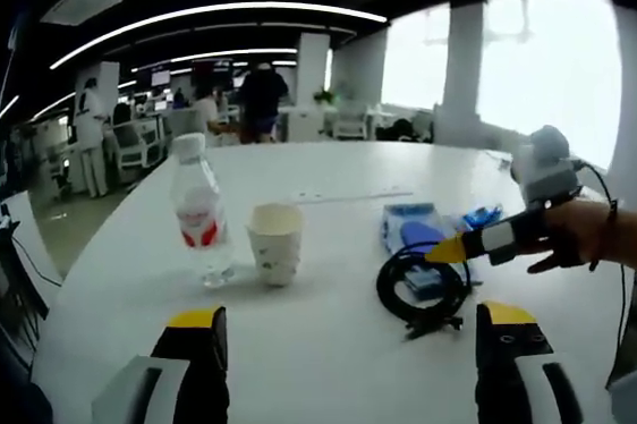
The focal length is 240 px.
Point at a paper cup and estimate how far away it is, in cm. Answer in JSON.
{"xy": [277, 222], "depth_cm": 28.1}
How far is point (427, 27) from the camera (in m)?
2.792
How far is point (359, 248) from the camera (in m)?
0.353
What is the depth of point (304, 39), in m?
4.639
